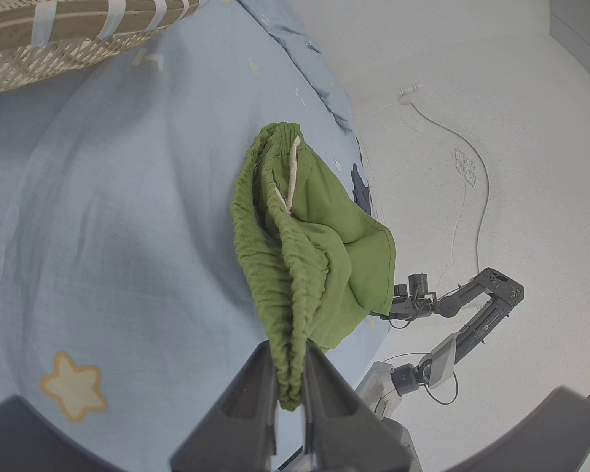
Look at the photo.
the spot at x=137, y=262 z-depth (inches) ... 3.9
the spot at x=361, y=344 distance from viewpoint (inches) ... 16.4
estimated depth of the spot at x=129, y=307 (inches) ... 3.5
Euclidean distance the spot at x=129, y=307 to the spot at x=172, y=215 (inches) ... 2.7
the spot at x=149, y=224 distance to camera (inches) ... 4.3
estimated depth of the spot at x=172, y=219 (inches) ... 5.0
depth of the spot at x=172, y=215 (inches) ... 5.0
